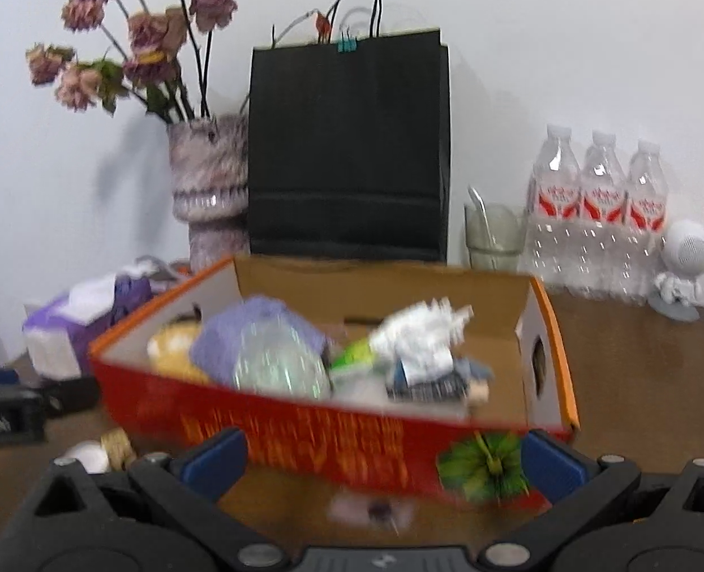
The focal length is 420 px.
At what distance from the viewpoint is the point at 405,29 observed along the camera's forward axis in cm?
51.4

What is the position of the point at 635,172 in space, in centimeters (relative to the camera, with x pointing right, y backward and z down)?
(36.7, -44.9, -16.2)

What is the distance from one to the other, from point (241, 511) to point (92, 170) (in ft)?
2.813

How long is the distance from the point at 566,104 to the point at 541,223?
0.176 meters

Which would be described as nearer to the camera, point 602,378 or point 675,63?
point 602,378

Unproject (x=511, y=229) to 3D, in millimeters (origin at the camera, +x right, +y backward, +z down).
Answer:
(213, -535, -79)

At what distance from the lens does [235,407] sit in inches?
9.26

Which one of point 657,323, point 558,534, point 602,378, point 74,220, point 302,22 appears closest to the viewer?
point 558,534

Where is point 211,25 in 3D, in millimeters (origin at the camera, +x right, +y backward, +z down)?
(-178, -430, -328)

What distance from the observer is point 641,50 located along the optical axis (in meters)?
0.411

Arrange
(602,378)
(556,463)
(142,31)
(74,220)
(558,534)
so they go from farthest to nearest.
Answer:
(74,220), (142,31), (602,378), (556,463), (558,534)

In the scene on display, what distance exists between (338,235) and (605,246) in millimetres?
355

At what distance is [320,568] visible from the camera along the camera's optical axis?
0.050m

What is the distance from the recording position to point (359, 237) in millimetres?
524

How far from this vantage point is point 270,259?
1.512ft

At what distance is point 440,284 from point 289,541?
28.2cm

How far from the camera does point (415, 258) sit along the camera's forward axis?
50.6 centimetres

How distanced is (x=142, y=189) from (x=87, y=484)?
0.812m

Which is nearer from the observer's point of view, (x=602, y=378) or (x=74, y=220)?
(x=602, y=378)

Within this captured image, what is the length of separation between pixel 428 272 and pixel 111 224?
0.737 m

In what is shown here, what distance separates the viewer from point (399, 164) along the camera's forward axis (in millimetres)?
474

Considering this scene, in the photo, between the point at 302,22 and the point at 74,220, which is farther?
the point at 74,220

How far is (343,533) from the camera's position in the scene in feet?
0.679
